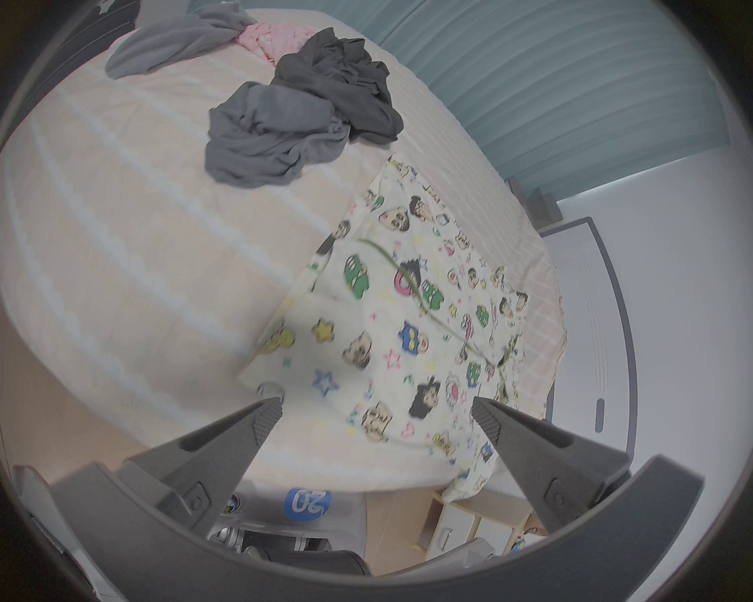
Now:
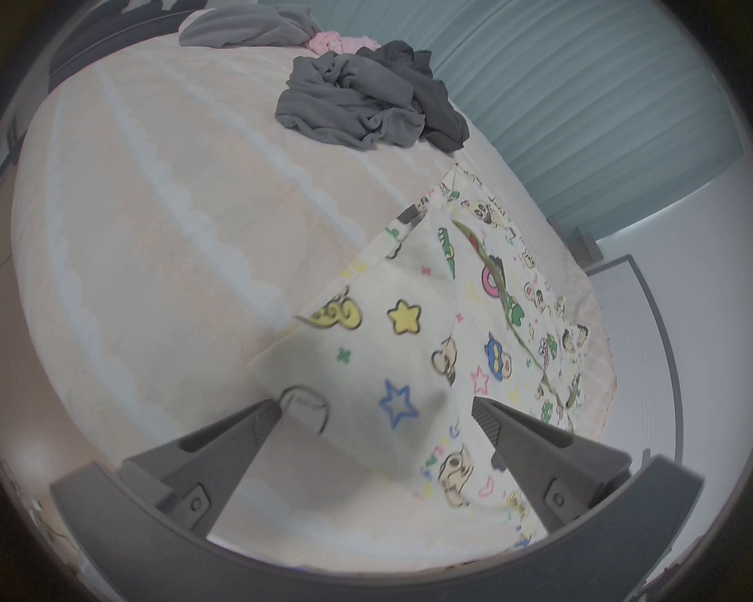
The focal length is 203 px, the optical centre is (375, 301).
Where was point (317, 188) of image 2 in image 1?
[251, 244]
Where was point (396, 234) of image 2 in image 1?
[315, 267]
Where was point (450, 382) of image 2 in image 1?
[362, 365]
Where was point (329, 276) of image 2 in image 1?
[270, 314]
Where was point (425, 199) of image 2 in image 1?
[343, 222]
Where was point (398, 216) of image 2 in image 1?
[317, 250]
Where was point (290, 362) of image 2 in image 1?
[257, 371]
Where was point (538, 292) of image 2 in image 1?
[470, 270]
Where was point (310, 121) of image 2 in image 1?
[235, 173]
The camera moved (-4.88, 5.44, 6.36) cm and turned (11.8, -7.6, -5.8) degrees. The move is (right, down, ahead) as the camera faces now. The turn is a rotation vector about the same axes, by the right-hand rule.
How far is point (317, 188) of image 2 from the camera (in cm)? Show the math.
Same point in image 1: (251, 244)
Lens distortion: too large to triangulate
Depth ≈ 13.2 cm
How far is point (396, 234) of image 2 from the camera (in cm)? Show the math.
Same point in image 1: (315, 267)
Lens distortion: small
With the camera's turn undone = (315, 267) rotated by (-11.8, 7.6, 5.8) degrees = (346, 305)
Shift in y = 305 − 234 = 71 px
Pixels from centre = 305 − 301 = 4 px
Depth = (focal length × move down − pixels from centre × move ahead) / shift = (203 × 5.44 − 4 × 6.36) / 71 = (1104.32 − 25.44) / 71 = 1078.88 / 71 = 15.2 cm
